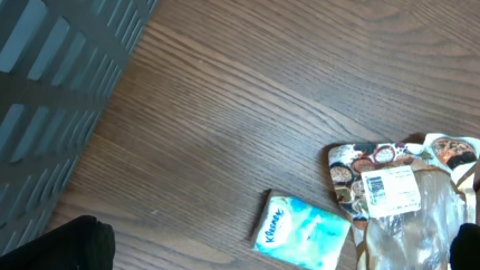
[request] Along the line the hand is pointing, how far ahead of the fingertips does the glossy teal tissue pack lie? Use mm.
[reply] Approx. 161 mm.
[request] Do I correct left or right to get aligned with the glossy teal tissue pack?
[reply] The glossy teal tissue pack? right.
